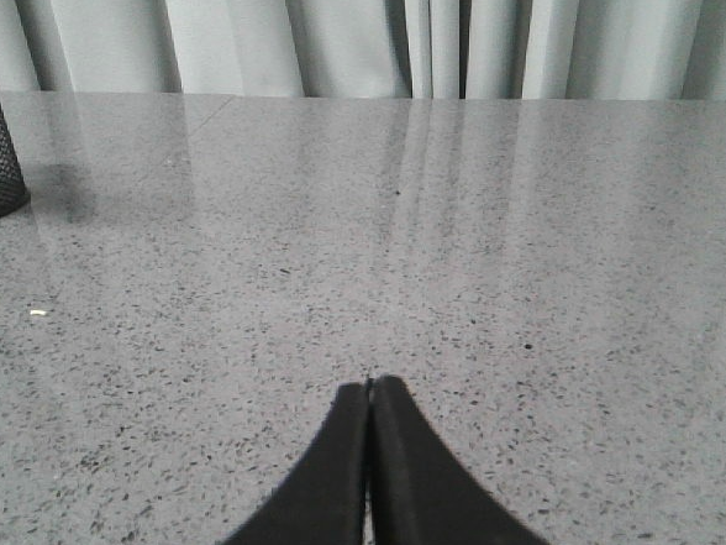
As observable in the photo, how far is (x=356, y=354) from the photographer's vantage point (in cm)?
25.1

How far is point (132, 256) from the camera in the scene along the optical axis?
32.8 cm

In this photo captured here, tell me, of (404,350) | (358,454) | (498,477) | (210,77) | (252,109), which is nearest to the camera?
(358,454)

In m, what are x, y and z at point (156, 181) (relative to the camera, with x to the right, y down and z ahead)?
(-0.143, -0.063, 0.423)

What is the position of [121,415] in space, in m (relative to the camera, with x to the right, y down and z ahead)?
(-0.087, 0.052, 0.222)

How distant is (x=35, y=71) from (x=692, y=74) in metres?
0.687

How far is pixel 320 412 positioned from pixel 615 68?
550mm

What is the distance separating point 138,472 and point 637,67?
59.7 cm

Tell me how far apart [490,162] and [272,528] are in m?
0.408

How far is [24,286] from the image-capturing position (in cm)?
30.2

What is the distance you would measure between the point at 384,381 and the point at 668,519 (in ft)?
0.403

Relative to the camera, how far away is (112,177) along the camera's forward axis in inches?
16.94

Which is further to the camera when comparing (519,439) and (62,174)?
(62,174)

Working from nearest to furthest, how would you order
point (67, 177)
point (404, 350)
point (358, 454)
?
point (358, 454) → point (404, 350) → point (67, 177)

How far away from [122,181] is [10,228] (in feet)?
0.274

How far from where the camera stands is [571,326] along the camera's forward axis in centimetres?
26.6

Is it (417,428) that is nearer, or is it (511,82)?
(417,428)

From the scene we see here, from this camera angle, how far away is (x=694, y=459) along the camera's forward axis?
201mm

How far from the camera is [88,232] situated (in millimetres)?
354

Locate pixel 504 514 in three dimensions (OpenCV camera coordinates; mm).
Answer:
(16, 28, 71)

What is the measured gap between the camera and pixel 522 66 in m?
0.624

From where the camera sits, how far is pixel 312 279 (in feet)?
0.998

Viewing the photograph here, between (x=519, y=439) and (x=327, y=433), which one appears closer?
(x=327, y=433)
